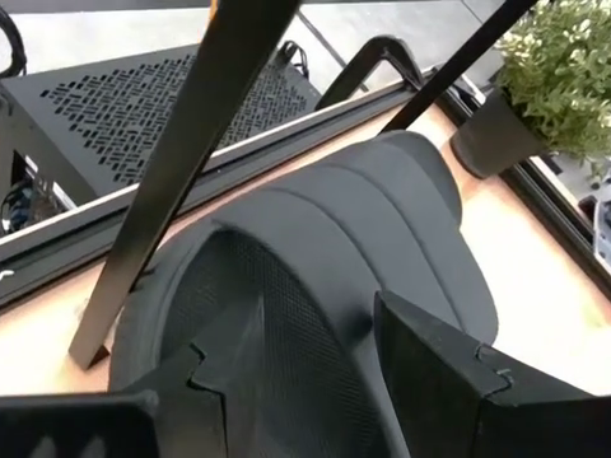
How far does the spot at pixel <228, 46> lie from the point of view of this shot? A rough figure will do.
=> The spot at pixel <228, 46> sits about 6 centimeters away.
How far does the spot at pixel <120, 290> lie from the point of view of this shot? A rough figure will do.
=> The spot at pixel <120, 290> sits about 12 centimeters away.
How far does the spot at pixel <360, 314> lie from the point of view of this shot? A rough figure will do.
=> The spot at pixel <360, 314> sits about 11 centimeters away.
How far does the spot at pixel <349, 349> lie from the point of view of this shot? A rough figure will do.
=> The spot at pixel <349, 349> sits about 11 centimeters away.
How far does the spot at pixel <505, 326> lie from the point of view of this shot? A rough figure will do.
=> The spot at pixel <505, 326> sits about 37 centimeters away.
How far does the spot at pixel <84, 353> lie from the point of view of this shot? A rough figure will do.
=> The spot at pixel <84, 353> sits about 15 centimeters away.
